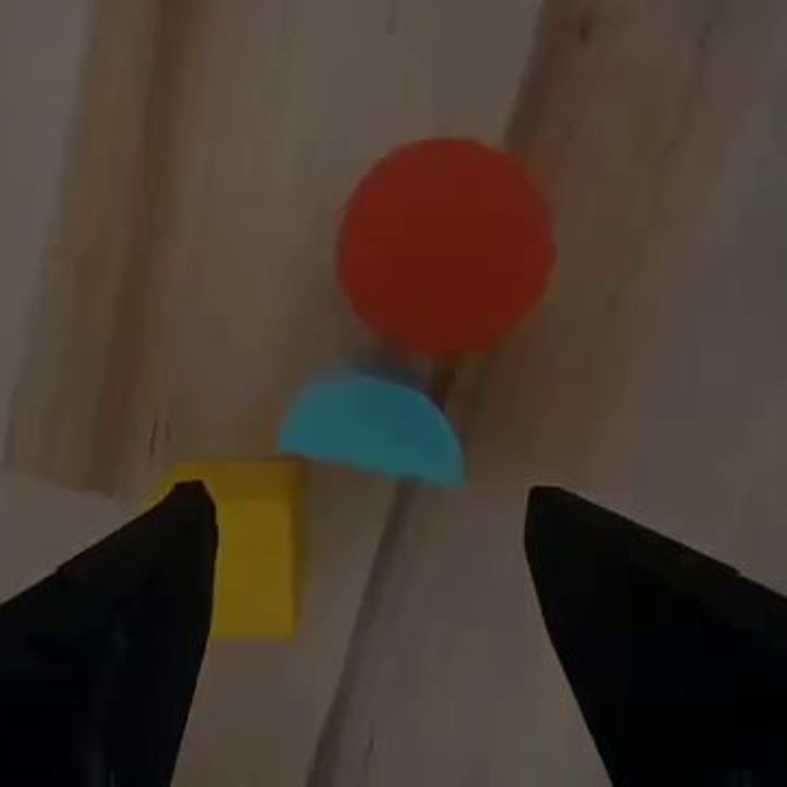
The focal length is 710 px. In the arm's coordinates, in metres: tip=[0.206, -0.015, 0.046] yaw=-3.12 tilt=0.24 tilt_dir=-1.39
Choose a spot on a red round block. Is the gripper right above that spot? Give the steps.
Red round block: at (447, 248)
Going straight down, the gripper lands at: (378, 484)
Error right in the picture ≈ 0.008 m
Error up in the picture ≈ 0.042 m
Picture right, in the arm's axes = (cos(yaw), sin(yaw)) = (cos(-3.12), sin(-3.12)) = (-1.000, -0.022)
Picture up, in the arm's axes = (-sin(yaw), cos(yaw)) = (0.022, -1.000)
Move = error right × picture right + error up × picture up = 0.008 × (-1.000, -0.022) + 0.042 × (0.022, -1.000) = (-0.007, -0.042) m
Target = tip + move = (0.206, -0.015) + (-0.007, -0.042) = (0.199, -0.057) m
Length of the move = √((-0.007)² + (-0.042)²) = 0.043 m
Lined up (within 0.02 m)? 0.043 ≥ 0.02, so no
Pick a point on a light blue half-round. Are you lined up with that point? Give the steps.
Light blue half-round: at (372, 429)
Going straight down, the gripper lands at: (378, 484)
Error right in the picture ≈ -0.001 m
Error up in the picture ≈ 0.011 m
Picture right, in the arm's axes = (cos(yaw), sin(yaw)) = (cos(-3.12), sin(-3.12)) = (-1.000, -0.022)
Picture up, in the arm's axes = (-sin(yaw), cos(yaw)) = (0.022, -1.000)
Move = error right × picture right + error up × picture up = -0.001 × (-1.000, -0.022) + 0.011 × (0.022, -1.000) = (0.001, -0.011) m
Target = tip + move = (0.206, -0.015) + (0.001, -0.011) = (0.207, -0.026) m
Length of the move = √(0.001² + (-0.011)²) = 0.011 m
Lined up (within 0.02 m)? 0.011 < 0.02, so yes
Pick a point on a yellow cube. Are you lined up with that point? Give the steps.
Yellow cube: at (239, 545)
Going straight down, the gripper lands at: (378, 484)
Error right in the picture ≈ -0.027 m
Error up in the picture ≈ -0.012 m
Picture right, in the arm's axes = (cos(yaw), sin(yaw)) = (cos(-3.12), sin(-3.12)) = (-1.000, -0.022)
Picture up, in the arm's axes = (-sin(yaw), cos(yaw)) = (0.022, -1.000)
Move = error right × picture right + error up × picture up = -0.027 × (-1.000, -0.022) + (-0.012) × (0.022, -1.000) = (0.027, 0.013) m
Target = tip + move = (0.206, -0.015) + (0.027, 0.013) = (0.233, -0.002) m
Length of the move = √(0.027² + 0.013²) = 0.030 m
Lined up (within 0.02 m)? 0.030 ≥ 0.02, so no
